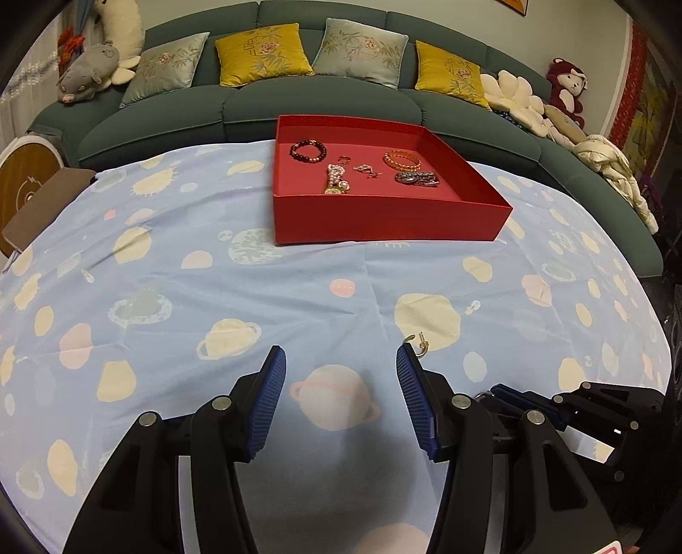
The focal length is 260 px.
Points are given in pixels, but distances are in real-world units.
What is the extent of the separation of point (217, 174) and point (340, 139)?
194 mm

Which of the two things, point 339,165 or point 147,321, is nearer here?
point 147,321

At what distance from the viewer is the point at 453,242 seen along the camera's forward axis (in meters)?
0.249

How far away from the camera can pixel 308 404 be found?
14.2 centimetres

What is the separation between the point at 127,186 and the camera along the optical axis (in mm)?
263

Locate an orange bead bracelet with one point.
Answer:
(402, 160)

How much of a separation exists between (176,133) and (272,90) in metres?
0.368

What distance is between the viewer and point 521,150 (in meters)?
0.870

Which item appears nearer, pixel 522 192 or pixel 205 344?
pixel 205 344

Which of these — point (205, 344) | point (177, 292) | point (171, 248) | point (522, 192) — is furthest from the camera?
point (522, 192)

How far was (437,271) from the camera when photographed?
0.729ft

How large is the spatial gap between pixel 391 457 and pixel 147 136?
1068 mm

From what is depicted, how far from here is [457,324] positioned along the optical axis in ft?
0.620

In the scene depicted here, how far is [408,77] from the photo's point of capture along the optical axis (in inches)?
39.86

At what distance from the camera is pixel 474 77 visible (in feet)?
3.087

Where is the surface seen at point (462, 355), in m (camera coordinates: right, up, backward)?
(0.086, -0.050, -0.173)

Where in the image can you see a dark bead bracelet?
(307, 151)

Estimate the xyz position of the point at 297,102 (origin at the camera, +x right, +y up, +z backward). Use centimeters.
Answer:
(-14.7, 60.0, -70.4)

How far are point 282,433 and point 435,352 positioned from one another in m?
0.113
